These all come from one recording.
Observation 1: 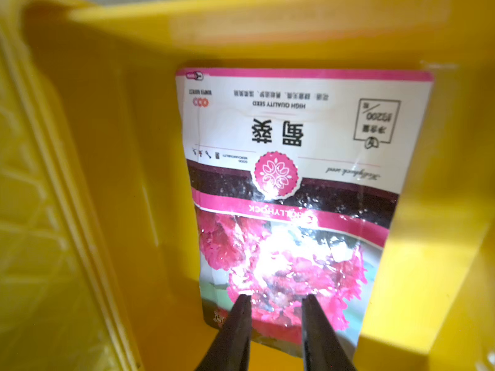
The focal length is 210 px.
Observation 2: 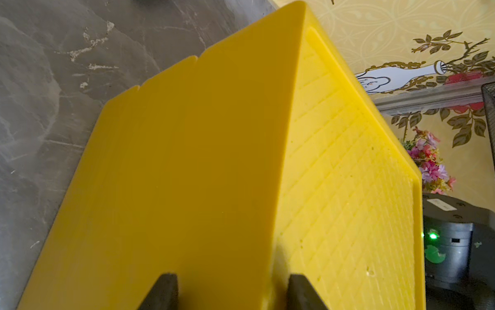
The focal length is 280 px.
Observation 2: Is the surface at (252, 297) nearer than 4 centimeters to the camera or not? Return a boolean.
false
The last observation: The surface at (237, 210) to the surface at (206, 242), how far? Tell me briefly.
Roughly 1.8 centimeters in a straight line.
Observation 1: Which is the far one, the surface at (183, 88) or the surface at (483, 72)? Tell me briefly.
Farther: the surface at (183, 88)
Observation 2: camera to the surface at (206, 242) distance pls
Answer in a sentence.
That's 10.9 centimeters.
